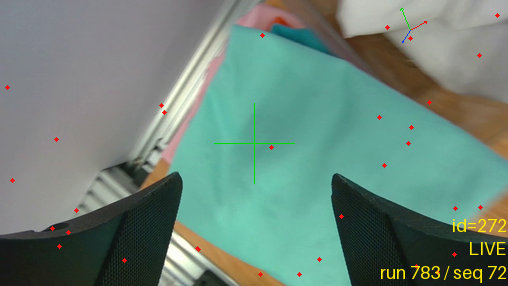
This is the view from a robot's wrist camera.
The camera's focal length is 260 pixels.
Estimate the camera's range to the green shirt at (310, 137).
0.22 metres.
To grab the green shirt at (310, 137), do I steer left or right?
Right.
